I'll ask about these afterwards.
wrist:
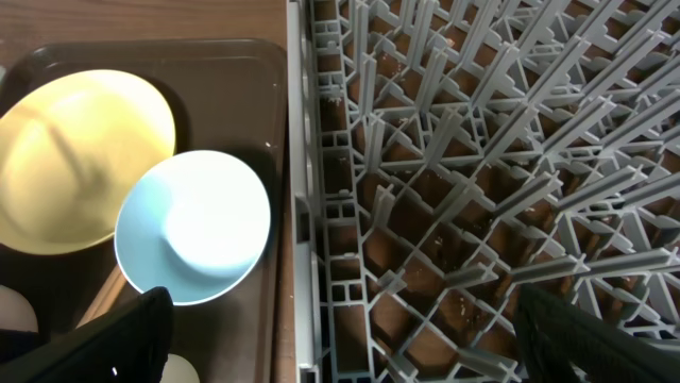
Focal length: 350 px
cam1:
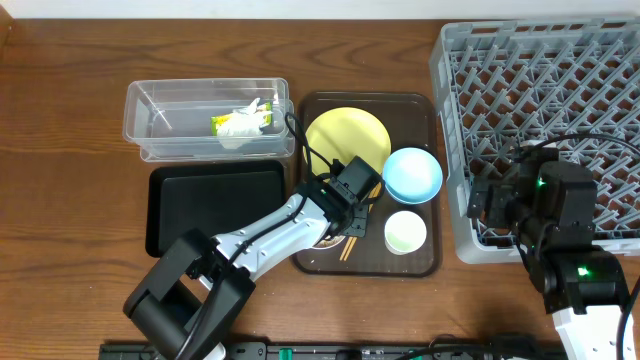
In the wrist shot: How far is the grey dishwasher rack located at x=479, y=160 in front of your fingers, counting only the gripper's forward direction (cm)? 21.8 centimetres
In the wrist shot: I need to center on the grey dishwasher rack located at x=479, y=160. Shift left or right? right
